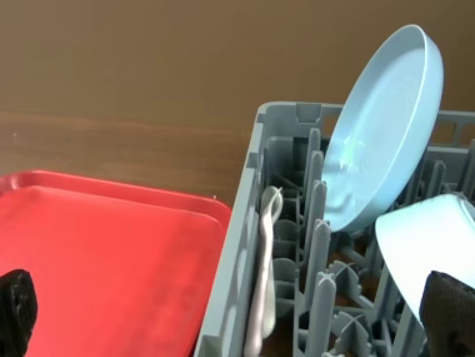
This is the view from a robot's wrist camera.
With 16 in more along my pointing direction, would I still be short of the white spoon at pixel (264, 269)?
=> no
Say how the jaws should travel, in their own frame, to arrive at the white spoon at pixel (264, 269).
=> It's 1 in to the right, 6 in down and 6 in forward.
